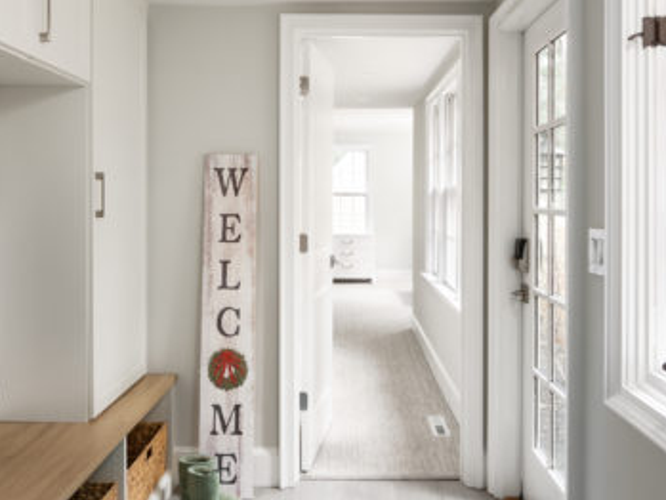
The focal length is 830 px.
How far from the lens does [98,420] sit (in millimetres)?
2991

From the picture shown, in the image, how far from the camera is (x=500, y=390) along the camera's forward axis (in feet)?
12.7

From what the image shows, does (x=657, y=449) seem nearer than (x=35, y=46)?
Yes

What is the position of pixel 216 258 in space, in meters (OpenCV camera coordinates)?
(-0.54, 0.04, 3.80)

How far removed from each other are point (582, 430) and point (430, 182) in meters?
5.11

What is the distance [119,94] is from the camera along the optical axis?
337cm

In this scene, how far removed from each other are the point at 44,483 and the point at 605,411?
157 centimetres

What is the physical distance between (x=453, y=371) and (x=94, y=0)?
369cm

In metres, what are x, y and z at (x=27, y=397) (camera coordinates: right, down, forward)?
(-1.12, 0.55, 2.96)

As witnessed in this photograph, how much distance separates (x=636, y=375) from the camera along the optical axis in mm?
2203

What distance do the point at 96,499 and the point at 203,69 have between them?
199 cm

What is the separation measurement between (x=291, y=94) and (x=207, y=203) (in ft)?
2.06

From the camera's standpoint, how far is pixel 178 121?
383 centimetres

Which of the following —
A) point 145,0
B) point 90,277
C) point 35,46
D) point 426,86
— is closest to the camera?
point 35,46

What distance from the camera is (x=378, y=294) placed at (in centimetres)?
1203

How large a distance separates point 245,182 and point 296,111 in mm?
403

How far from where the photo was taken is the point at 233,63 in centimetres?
384

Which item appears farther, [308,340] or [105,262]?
[308,340]

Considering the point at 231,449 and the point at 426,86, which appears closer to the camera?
the point at 231,449

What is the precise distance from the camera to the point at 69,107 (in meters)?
2.96

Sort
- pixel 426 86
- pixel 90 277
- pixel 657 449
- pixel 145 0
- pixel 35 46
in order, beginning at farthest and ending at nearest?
pixel 426 86, pixel 145 0, pixel 90 277, pixel 35 46, pixel 657 449

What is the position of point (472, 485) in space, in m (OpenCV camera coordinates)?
(0.65, 1.11, 3.99)

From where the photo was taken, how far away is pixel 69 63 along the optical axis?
2.75 m
